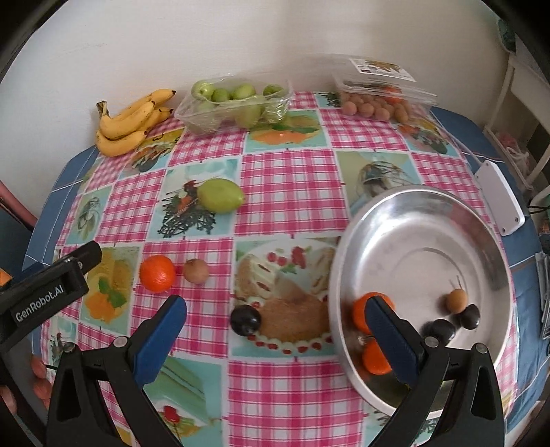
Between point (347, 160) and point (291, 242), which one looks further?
point (347, 160)

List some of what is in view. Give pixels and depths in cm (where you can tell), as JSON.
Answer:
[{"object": "dark plum", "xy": [245, 320], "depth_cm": 16.4}, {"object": "green fruit", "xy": [220, 195], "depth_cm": 21.3}, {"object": "small brown fruit", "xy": [196, 272], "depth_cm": 18.8}, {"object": "white box", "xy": [500, 203]}, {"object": "metal bowl", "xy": [430, 254], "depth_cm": 18.6}, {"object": "tan ball", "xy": [456, 301]}]

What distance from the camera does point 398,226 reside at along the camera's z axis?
0.661 feet

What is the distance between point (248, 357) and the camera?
16.8 cm

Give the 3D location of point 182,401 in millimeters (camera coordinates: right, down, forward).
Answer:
(-91, 164, 147)

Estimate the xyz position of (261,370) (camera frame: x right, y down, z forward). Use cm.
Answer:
(-1.1, 12.0, 16.1)

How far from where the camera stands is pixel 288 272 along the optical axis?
0.656ft

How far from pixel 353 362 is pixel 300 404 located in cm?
6.6

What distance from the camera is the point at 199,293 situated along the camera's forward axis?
20.0cm

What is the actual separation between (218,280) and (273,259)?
6.0 centimetres

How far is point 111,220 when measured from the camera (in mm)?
264

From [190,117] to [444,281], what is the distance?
1.295 ft

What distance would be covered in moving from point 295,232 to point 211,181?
0.352 feet

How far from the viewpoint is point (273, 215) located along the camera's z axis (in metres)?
0.230

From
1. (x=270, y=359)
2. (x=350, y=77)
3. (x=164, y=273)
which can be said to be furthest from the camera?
(x=350, y=77)

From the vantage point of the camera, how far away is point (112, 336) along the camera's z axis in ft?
0.596

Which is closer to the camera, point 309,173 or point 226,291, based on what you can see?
point 226,291

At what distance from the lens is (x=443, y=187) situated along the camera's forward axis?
22.1 cm
